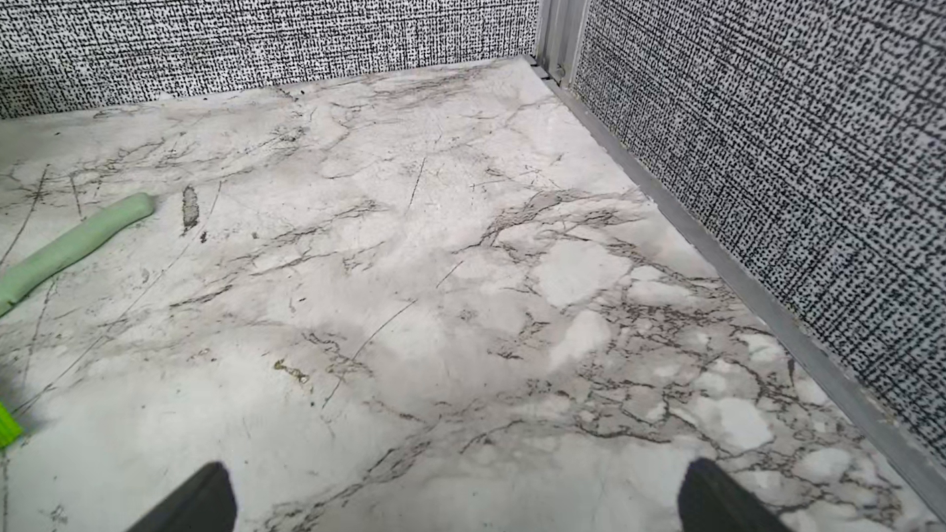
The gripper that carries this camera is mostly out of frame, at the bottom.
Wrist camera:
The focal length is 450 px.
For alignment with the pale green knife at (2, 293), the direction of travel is left.
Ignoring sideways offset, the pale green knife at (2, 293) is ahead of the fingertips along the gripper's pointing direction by one hundred thirty millimetres.
